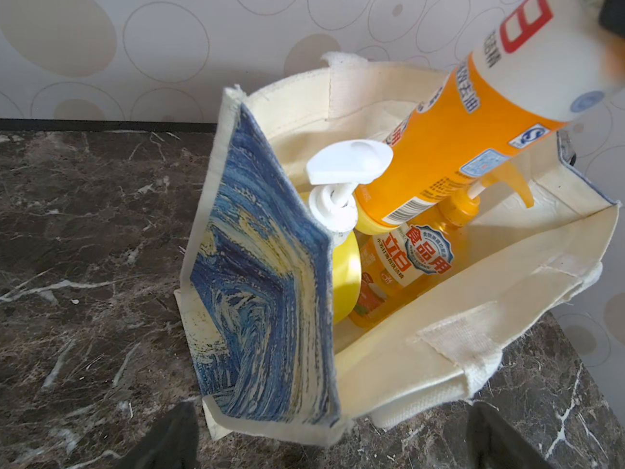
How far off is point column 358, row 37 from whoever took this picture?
0.537 m
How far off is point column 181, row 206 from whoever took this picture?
0.442 m
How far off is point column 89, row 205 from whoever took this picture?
0.400 m
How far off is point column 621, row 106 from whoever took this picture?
0.540 m
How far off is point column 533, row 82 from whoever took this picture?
0.128 m
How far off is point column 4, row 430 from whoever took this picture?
0.284 m
